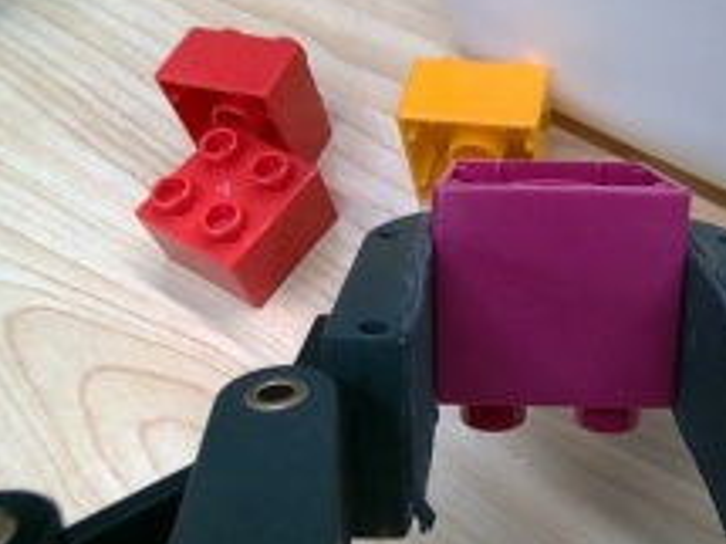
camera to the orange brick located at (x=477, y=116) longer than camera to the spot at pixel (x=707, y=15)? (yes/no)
yes

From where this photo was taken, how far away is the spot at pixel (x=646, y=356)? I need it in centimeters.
9.3 cm

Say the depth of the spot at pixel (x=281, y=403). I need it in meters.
0.073 m

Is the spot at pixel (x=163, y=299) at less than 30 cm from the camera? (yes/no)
yes

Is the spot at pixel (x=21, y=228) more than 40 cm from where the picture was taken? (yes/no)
no

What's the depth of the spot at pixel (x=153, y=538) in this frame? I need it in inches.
2.9 in

